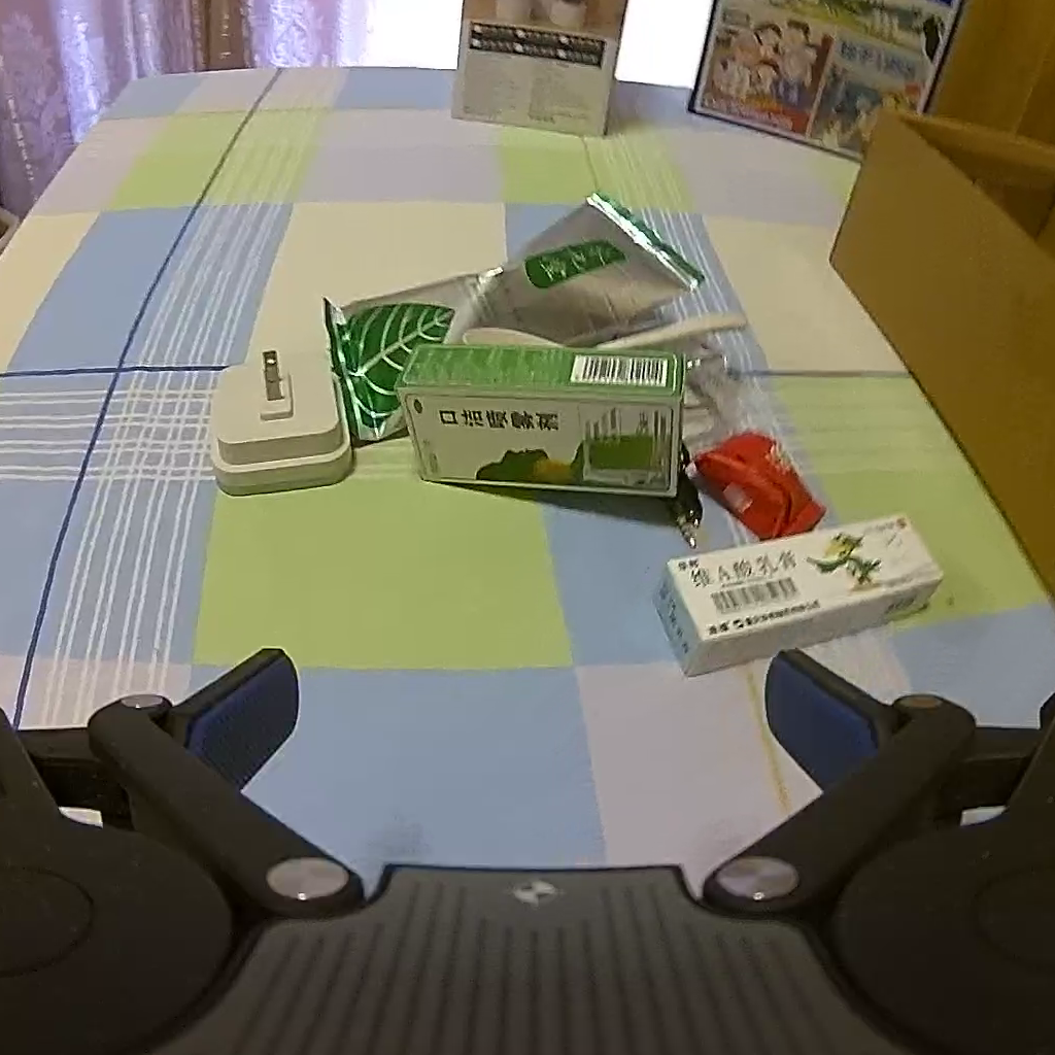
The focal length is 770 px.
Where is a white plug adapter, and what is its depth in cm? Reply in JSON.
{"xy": [281, 436], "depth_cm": 31.0}
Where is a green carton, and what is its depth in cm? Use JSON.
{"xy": [549, 426], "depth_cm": 30.2}
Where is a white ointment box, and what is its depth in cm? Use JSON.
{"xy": [802, 596], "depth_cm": 28.5}
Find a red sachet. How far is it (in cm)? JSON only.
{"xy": [755, 487], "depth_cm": 33.1}
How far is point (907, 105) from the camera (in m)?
0.594
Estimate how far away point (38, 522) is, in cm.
29.4
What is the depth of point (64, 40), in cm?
112.3
